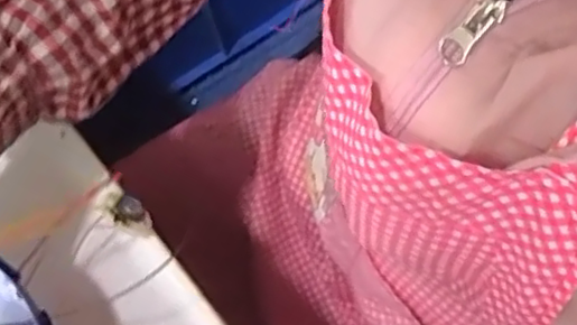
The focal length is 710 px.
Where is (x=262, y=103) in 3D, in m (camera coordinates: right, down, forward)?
(-0.020, -0.046, 0.571)

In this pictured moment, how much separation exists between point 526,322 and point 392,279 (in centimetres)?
13.3

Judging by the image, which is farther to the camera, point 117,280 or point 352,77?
point 117,280

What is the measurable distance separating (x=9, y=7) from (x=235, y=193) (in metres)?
0.272

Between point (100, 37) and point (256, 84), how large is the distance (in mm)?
266

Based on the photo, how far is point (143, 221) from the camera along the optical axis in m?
0.365

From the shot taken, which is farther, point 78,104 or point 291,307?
point 291,307

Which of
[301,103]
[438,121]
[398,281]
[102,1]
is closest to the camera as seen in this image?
[438,121]

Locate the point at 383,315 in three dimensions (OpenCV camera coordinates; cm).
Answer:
(6.0, 9.6, 44.2)

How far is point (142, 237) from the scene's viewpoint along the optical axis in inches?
14.38

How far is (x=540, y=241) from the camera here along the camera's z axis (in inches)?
9.60

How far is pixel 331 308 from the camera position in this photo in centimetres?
55.5

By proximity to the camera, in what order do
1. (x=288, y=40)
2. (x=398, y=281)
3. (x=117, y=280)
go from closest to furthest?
(x=117, y=280)
(x=398, y=281)
(x=288, y=40)

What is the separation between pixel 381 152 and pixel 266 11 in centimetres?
62.4

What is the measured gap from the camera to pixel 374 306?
44.6cm

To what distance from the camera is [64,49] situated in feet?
1.030

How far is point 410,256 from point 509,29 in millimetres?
193

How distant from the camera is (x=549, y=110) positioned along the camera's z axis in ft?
0.713

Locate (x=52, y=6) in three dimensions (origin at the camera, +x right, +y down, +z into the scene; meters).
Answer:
(-0.100, -0.066, 0.314)

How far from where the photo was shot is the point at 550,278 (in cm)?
25.2

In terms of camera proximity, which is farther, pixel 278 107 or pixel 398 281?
pixel 278 107

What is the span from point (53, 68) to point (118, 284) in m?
0.112

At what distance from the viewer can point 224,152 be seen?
1.815ft
